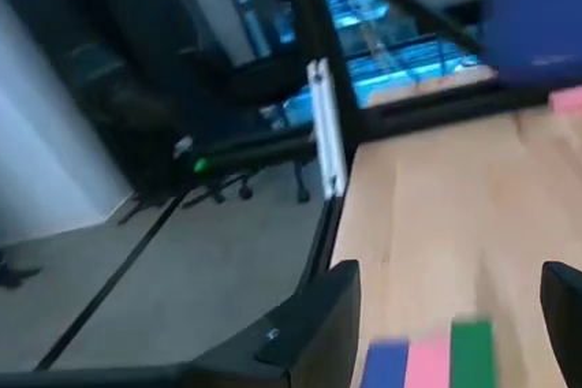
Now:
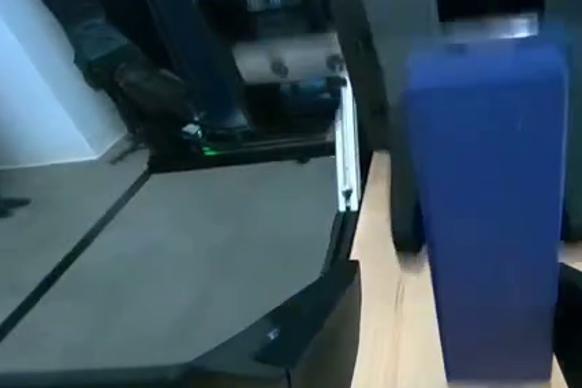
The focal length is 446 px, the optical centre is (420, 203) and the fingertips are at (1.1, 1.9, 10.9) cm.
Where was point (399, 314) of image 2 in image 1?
[387, 269]
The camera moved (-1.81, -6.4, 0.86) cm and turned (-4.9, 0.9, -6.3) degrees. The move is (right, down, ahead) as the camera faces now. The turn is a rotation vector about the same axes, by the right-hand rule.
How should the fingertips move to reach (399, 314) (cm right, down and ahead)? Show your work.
Same point in image 1: (387, 269)
Lens distortion: small
Without the rotation = (387, 269) rotated by (4.9, -0.9, 6.3) degrees = (375, 226)
Disparity in y = 226 − 314 = -88 px
Pixels from centre = 226 − 203 = 23 px
Depth = (focal length × move down − pixels from centre × move ahead) / disparity = (446 × (-6.4) − 23 × 0.86) / (-88) = (-2854.4 − 19.78) / (-88) = -2874.18 / (-88) = 32.7 cm
Right of the camera = (x − centre x) × depth / focal length = (399 − 420) × 32.7 / 446 = -1.5 cm
Down from the camera = (y − centre y) × depth / focal length = (314 − 203) × 32.7 / 446 = 8.1 cm
Offset = (right, down, depth) − fingertips = (-1.5, 8.1, 32.7) − (1.1, 1.9, 10.9) = (-2.6, 6.2, 21.8) cm
Would closing now pinch that exact spot? no
